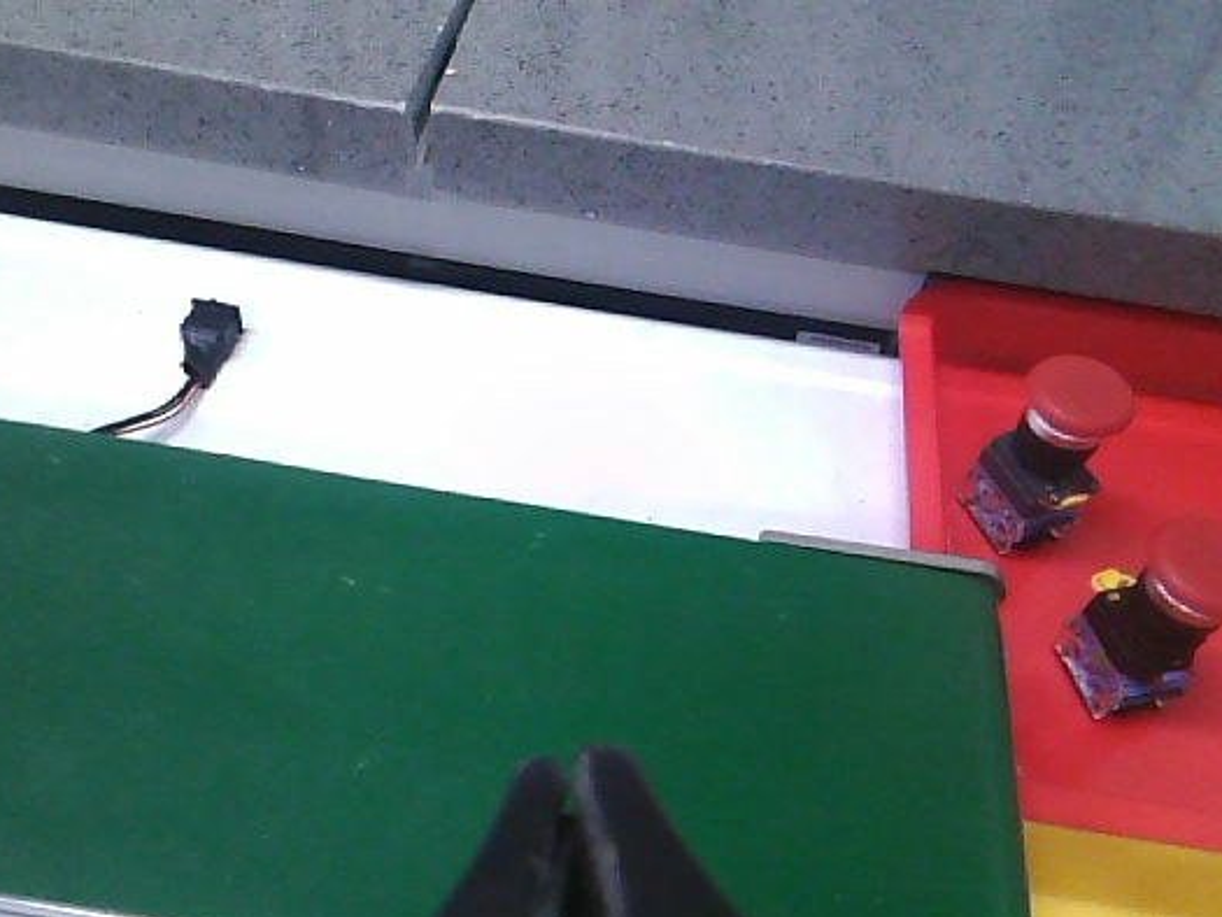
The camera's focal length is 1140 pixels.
1. The red button near (1078, 394): how wide? Tell me briefly.
About 3.5 centimetres.
2. What is the direct line distance between the red plastic tray near (1213, 769) and the red button near (1078, 394)? Answer in a sentence.
They're about 13.8 centimetres apart.
3. distance camera the red button near (1078, 394)
Tell me briefly.
Close to 40.4 centimetres.
